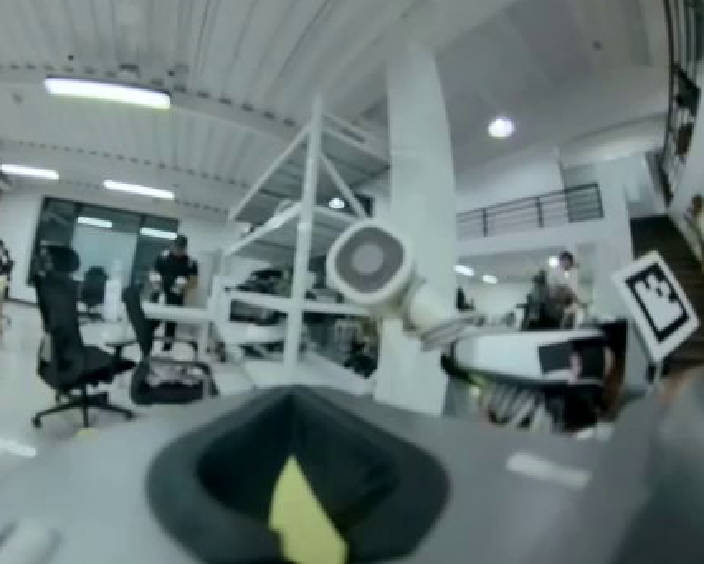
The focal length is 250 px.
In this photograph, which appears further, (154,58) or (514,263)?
(514,263)

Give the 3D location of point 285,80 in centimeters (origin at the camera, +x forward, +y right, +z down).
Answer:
(173.6, -49.3, -177.4)

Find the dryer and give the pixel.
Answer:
[371,265]

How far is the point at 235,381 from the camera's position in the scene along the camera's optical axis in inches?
80.42

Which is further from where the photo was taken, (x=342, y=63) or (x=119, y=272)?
(x=119, y=272)

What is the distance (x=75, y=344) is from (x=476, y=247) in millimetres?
7656

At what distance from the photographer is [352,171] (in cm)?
150.0

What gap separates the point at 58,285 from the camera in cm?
70.4

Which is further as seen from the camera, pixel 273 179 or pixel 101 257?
pixel 101 257

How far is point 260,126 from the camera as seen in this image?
7.013 feet

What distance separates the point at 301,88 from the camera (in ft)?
6.105

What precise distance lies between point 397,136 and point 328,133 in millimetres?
378

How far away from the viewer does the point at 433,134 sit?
1161mm

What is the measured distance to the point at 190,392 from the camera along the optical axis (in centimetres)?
112.0

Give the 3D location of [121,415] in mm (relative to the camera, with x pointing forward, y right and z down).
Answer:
(1144, -1511, 993)

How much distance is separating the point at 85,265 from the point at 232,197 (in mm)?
3554

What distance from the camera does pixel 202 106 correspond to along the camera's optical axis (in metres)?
1.761

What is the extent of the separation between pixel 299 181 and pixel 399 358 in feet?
4.255
